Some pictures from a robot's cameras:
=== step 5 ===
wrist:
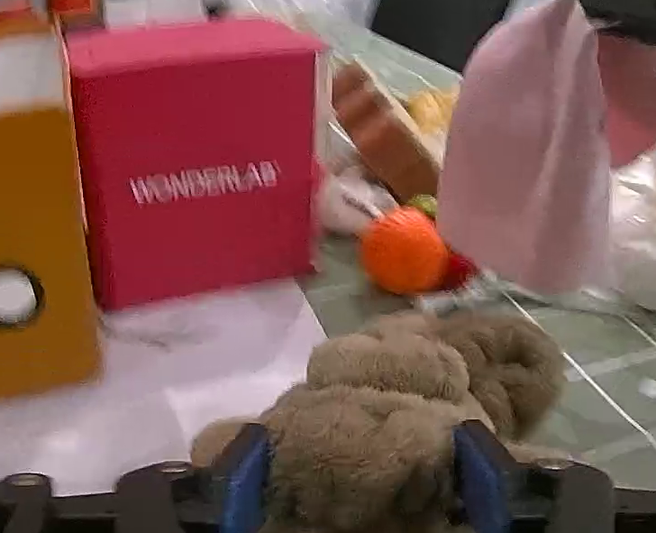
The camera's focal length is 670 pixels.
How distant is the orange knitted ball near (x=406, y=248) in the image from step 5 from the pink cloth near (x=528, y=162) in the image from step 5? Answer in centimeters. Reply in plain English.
I get 10.8 cm.
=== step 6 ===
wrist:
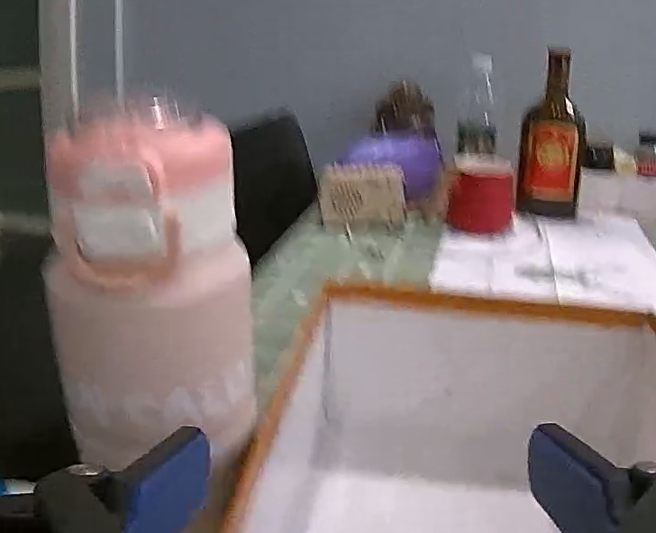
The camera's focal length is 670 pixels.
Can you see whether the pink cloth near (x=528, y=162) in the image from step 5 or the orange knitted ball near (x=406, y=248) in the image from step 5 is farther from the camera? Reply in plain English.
The orange knitted ball, by depth.
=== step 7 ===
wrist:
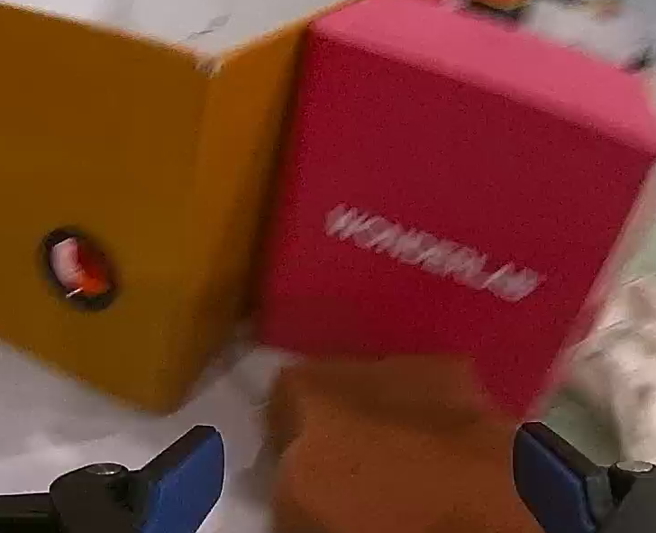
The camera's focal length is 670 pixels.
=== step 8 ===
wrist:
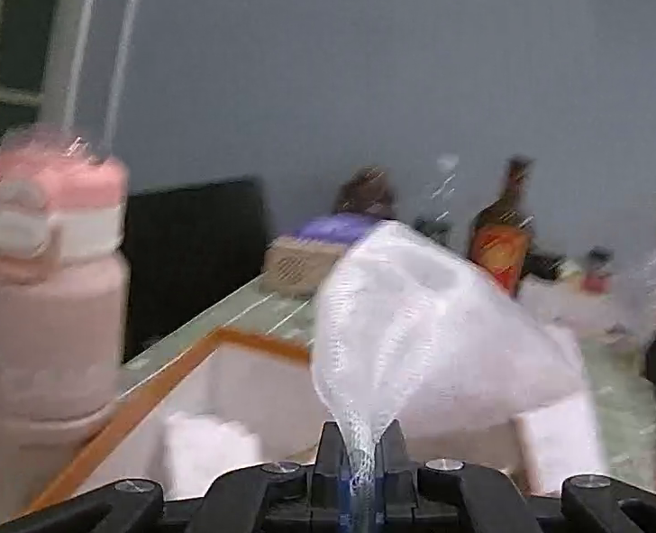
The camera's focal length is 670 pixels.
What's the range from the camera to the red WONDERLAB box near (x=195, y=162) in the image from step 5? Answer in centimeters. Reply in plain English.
About 28.7 cm.
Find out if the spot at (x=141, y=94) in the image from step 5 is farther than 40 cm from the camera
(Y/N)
N
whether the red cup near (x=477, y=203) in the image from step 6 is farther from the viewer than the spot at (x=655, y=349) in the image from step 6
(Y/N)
Y
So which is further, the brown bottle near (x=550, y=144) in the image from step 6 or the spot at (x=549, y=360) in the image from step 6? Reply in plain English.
Looks like the brown bottle near (x=550, y=144) in the image from step 6.
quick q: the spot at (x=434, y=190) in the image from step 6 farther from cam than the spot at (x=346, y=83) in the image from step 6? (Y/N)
N
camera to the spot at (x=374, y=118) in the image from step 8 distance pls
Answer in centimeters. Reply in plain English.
The camera is 114.6 cm from the spot at (x=374, y=118) in the image from step 8.
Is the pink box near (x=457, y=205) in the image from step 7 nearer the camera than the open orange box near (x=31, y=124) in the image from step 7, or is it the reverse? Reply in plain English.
The open orange box.
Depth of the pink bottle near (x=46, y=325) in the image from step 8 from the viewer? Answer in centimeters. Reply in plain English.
25.9 cm, roughly.
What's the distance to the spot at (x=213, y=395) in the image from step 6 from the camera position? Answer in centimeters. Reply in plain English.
The depth is 23.4 cm.
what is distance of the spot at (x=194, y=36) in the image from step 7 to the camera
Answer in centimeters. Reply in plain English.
Estimated at 43.4 cm.
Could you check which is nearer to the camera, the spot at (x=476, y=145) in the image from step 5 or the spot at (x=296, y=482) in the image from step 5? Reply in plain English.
The spot at (x=296, y=482) in the image from step 5 is closest.
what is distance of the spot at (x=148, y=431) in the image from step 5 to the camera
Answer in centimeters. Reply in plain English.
Looks like 23.9 cm.
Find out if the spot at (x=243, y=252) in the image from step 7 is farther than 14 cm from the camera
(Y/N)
Y
